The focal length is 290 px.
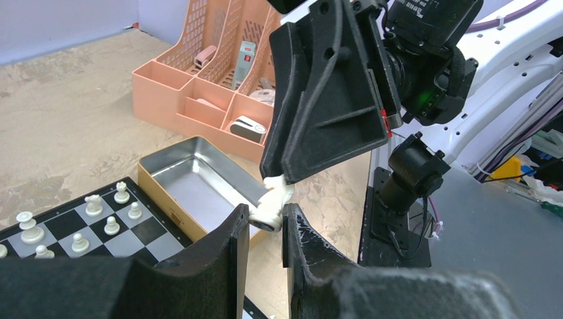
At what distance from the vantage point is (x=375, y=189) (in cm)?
56.9

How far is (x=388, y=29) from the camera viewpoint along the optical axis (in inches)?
9.38

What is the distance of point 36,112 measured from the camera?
1.488 feet

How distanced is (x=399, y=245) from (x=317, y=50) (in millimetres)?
404

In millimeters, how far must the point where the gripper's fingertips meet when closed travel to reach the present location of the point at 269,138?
42

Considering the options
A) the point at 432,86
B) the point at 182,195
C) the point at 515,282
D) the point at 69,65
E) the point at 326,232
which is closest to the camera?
the point at 432,86

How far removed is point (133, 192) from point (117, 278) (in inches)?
15.86

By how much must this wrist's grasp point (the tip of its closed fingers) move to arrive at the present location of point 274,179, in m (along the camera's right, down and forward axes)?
(0.002, -0.016, 0.001)

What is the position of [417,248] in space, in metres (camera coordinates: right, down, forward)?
(0.223, 0.144, 0.478)

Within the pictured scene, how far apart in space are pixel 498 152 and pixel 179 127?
0.736 m

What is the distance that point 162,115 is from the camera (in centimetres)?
50.5

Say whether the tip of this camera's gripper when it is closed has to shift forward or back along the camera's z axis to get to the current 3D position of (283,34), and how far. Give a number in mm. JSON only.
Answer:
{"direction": "forward", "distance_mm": 53}

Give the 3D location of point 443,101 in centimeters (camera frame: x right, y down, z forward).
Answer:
(15.2, -5.9, 27.4)

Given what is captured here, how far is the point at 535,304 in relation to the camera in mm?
480

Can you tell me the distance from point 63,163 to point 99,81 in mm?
232

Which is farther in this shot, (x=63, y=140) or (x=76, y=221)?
(x=63, y=140)

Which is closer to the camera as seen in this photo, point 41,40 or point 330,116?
point 330,116

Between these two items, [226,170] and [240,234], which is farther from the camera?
[226,170]

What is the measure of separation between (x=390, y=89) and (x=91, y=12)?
771 millimetres

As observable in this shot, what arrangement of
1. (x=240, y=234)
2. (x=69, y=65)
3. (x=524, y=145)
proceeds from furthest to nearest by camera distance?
(x=524, y=145), (x=69, y=65), (x=240, y=234)

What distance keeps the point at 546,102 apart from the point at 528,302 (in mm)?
416

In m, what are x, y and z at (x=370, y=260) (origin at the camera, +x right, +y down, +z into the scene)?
(0.132, 0.153, 0.446)

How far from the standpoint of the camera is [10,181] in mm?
360

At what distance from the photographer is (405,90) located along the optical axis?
0.255m

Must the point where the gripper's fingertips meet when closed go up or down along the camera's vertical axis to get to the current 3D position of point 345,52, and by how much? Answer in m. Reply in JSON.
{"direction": "up", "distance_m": 0.092}

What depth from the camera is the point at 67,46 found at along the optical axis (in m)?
0.635

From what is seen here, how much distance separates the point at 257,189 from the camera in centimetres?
44.0
